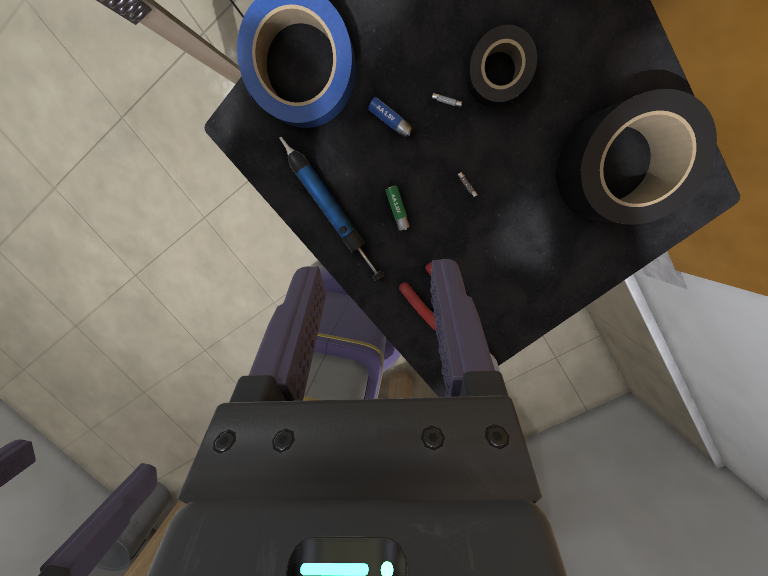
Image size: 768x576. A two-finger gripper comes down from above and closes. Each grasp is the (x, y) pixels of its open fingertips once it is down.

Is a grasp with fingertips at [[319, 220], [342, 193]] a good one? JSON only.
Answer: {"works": true}

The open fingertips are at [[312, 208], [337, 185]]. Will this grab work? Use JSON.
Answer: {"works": true}

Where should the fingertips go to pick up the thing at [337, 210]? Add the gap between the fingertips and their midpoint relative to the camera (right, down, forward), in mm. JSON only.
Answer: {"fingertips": [[310, 205], [337, 184]], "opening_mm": 40, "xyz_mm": [-70, -107, 344]}

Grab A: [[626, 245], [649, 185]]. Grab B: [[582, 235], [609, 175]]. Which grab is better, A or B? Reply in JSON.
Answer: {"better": "B", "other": "finger_hits_object"}

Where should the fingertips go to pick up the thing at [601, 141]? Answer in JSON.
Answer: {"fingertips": [[626, 137], [631, 86]]}

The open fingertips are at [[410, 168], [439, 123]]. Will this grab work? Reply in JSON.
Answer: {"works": false, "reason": "misses"}

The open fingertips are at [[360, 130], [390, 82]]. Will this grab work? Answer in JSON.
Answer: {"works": true}

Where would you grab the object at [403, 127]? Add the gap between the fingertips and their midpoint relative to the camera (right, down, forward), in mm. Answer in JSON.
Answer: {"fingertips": [[381, 135], [401, 104]], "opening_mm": 36, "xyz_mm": [8, -179, 317]}

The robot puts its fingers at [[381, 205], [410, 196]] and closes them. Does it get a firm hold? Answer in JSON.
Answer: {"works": true}

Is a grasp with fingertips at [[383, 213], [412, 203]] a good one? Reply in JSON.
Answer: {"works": true}

